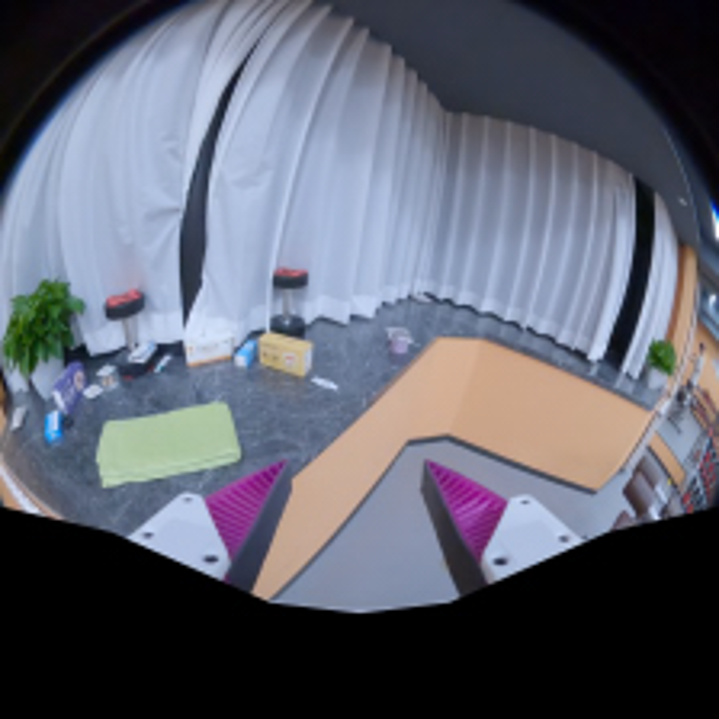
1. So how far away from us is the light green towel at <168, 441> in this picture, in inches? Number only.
20.2
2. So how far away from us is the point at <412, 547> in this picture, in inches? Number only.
45.9
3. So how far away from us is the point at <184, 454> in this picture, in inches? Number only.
19.6
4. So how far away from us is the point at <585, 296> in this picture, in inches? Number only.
59.3
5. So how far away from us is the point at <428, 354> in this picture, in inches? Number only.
52.1
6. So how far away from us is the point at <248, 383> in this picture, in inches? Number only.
31.9
